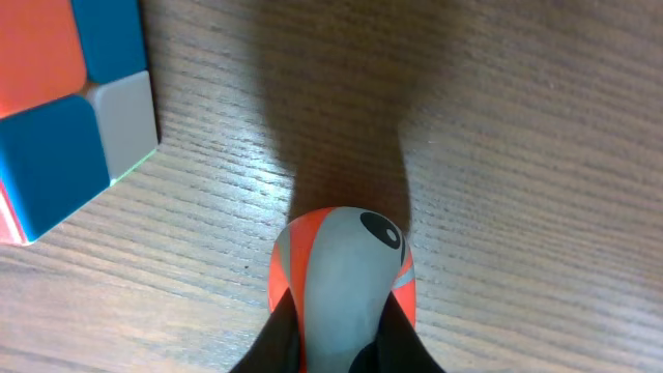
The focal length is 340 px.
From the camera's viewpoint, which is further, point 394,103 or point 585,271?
point 585,271

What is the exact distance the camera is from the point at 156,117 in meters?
0.10

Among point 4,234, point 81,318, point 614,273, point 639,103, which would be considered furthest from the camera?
point 81,318

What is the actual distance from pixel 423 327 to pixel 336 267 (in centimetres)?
8.8

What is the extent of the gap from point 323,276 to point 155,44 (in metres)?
0.08

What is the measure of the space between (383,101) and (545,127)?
5.0 cm

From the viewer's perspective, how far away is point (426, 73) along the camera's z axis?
0.09 metres

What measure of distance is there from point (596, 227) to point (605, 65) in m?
0.06

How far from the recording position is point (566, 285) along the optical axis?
131 mm

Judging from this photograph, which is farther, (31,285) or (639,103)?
(31,285)

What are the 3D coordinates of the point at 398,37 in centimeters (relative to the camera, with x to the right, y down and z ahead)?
(1.7, -4.0, 9.0)

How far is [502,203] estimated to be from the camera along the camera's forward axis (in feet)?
0.37

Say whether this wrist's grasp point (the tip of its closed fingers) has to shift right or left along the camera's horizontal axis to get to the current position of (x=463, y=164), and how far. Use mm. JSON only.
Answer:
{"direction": "right", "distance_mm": 42}

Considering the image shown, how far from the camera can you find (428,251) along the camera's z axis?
0.12 meters

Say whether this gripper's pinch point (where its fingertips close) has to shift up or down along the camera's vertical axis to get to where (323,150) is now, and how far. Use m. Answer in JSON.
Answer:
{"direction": "up", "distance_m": 0.045}

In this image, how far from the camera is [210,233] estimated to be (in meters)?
0.12

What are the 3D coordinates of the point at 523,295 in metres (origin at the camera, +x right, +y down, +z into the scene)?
(0.077, 0.044, 0.135)

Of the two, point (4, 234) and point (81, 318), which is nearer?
point (4, 234)

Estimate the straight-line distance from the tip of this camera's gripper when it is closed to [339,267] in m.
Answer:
0.02

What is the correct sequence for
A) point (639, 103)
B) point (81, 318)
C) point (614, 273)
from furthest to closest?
point (81, 318), point (614, 273), point (639, 103)

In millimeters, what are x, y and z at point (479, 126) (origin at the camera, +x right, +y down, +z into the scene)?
(44, -18, 101)

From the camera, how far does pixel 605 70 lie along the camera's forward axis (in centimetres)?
9.2

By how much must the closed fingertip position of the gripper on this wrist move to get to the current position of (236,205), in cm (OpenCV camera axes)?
(-3.3, -2.7, 2.2)

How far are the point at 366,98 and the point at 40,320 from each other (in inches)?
6.89

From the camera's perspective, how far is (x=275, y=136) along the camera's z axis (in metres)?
0.10

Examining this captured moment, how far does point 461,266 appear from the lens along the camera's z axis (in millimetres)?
128

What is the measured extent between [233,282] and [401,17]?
0.368 ft
